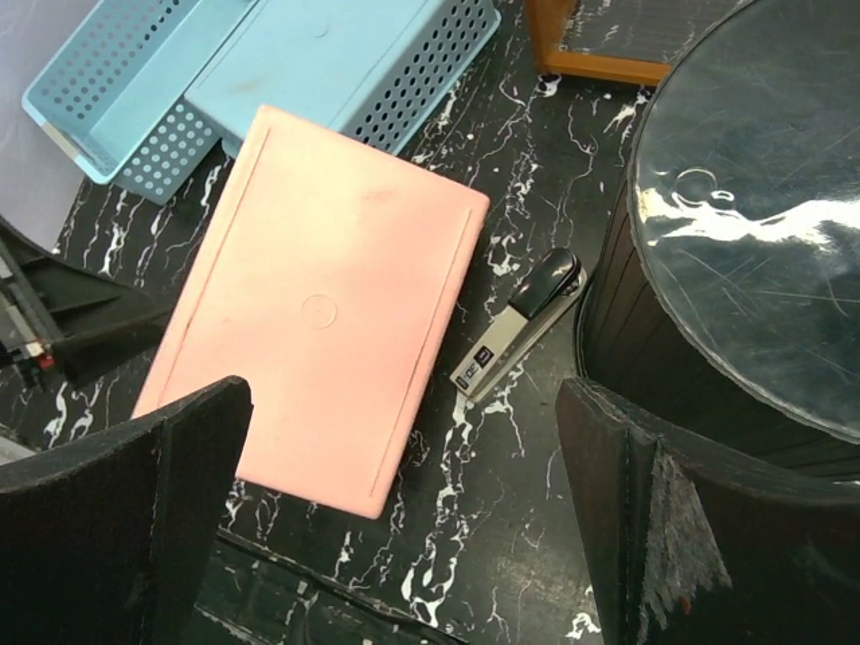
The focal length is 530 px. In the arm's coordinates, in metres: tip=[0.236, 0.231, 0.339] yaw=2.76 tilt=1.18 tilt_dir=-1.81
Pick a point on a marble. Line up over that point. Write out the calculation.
Marble: pixel (473, 550)
Going straight down, the gripper lands at: (538, 446)
Gap right in the picture ≈ -0.059 m
Gap up in the picture ≈ -0.084 m
Picture right, in the arm's axes = (cos(yaw), sin(yaw)) = (cos(2.76), sin(2.76)) = (-0.928, 0.372)
Picture up, in the arm's axes = (-sin(yaw), cos(yaw)) = (-0.372, -0.928)
Move = gap right × picture right + gap up × picture up = -0.059 × (-0.928, 0.372) + (-0.084) × (-0.372, -0.928) = (0.086, 0.056) m
Target = tip + move = (0.236, 0.231) + (0.086, 0.056) = (0.322, 0.287) m
Length of the move = √(0.086² + 0.056²) = 0.103 m
Lined up before the move (within 0.02 m)? 0.103 ≥ 0.02, so no
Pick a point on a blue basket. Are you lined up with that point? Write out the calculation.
Blue basket: pixel (363, 67)
Going straight down, the gripper lands at: (538, 446)
Gap right in the picture ≈ -0.128 m
Gap up in the picture ≈ 0.341 m
Picture right, in the arm's axes = (cos(yaw), sin(yaw)) = (cos(2.76), sin(2.76)) = (-0.928, 0.372)
Picture up, in the arm's axes = (-sin(yaw), cos(yaw)) = (-0.372, -0.928)
Move = gap right × picture right + gap up × picture up = -0.128 × (-0.928, 0.372) + 0.341 × (-0.372, -0.928) = (-0.008, -0.364) m
Target = tip + move = (0.236, 0.231) + (-0.008, -0.364) = (0.228, -0.133) m
Length of the move = √((-0.008)² + (-0.364)²) = 0.364 m
Lined up (within 0.02 m)? 0.364 ≥ 0.02, so no
